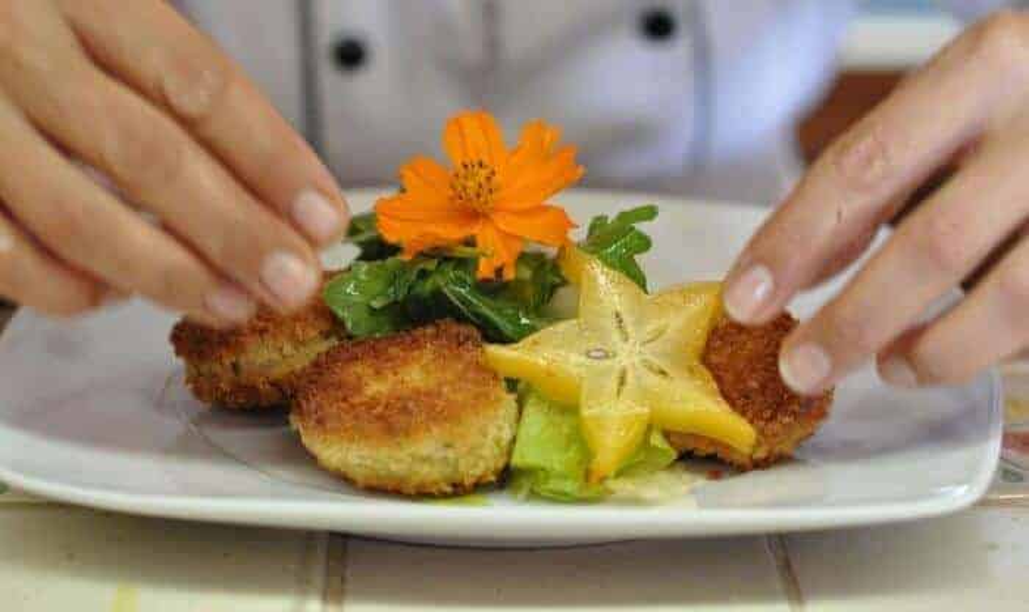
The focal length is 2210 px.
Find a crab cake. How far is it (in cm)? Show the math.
Position in the image: (409, 412)
Edges: (294, 406), (515, 418)
Size in pixels = √((515 − 294)² + (418 − 406)²) = 221 px
True size ≈ 5.5 cm
Distance from the camera = focal length × true size / size in pixels = 2210 × 5.5 / 221 = 55.0 cm
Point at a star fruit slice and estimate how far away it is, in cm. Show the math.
Position in the image: (628, 367)
Edges: (490, 346), (751, 428)
Size in pixels = √((751 − 490)² + (428 − 346)²) = 274 px
True size ≈ 7.1 cm
Distance from the camera = focal length × true size / size in pixels = 2210 × 7.1 / 274 = 57.3 cm
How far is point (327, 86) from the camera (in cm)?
78.3
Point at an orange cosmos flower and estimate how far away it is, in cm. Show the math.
Position in the image: (482, 193)
Edges: (378, 222), (581, 166)
Size in pixels = √((581 − 378)² + (222 − 166)²) = 211 px
True size ≈ 5.7 cm
Distance from the camera = focal length × true size / size in pixels = 2210 × 5.7 / 211 = 59.7 cm
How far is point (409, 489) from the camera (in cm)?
54.5
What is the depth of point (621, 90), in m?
0.787
